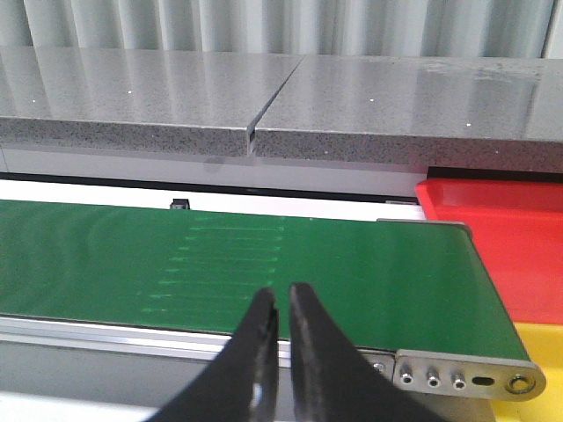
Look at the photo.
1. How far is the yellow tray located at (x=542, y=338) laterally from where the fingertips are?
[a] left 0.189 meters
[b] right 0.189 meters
b
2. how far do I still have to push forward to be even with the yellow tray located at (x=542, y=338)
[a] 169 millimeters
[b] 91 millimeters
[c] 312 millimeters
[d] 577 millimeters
a
